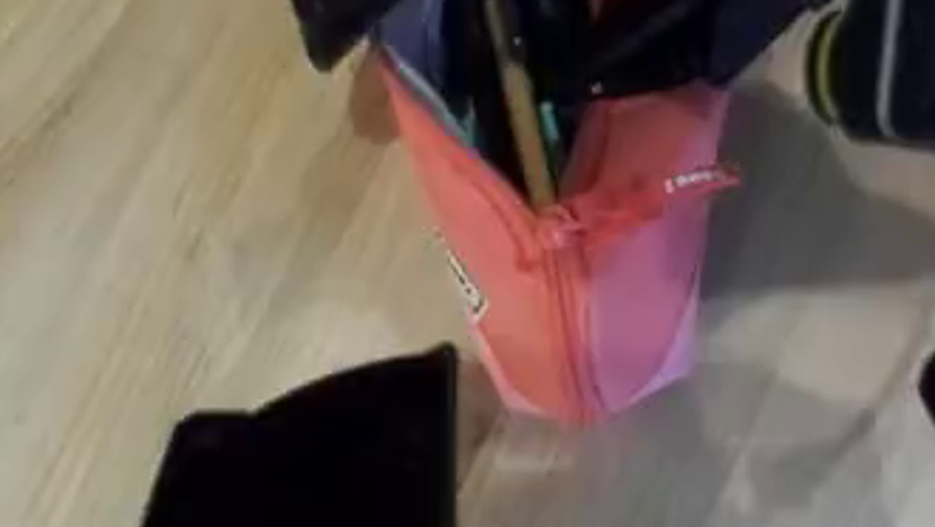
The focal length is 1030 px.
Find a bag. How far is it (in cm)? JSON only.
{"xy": [576, 270], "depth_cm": 32.8}
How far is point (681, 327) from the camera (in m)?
0.39
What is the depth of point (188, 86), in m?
0.45
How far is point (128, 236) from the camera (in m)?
0.44
